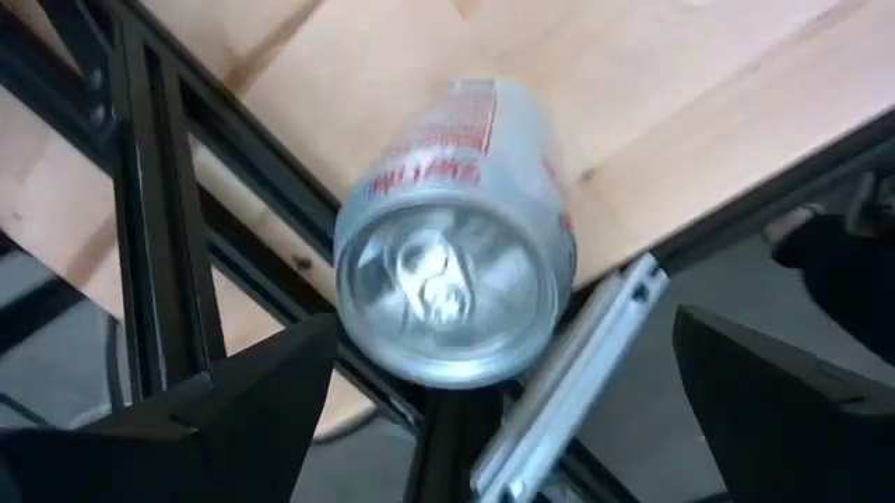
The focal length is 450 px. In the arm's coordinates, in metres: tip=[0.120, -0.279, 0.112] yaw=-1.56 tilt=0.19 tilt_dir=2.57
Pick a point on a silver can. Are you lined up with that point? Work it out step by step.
Silver can: pixel (455, 231)
Where the gripper would land: (493, 316)
Gap right in the image ≈ -0.010 m
Gap up in the image ≈ 0.022 m
Image right, in the arm's axes = (cos(yaw), sin(yaw)) = (cos(-1.56), sin(-1.56)) = (0.011, -1.000)
Image up, in the arm's axes = (-sin(yaw), cos(yaw)) = (1.000, 0.011)
Move = gap right × image right + gap up × image up = -0.010 × (0.011, -1.000) + 0.022 × (1.000, 0.011) = (0.022, 0.010) m
Goal = tip + move = (0.120, -0.279) + (0.022, 0.010) = (0.142, -0.269) m
Length of the move = √(0.022² + 0.010²) = 0.024 m
Lined up (within 0.02 m)? 0.024 ≥ 0.02, so no
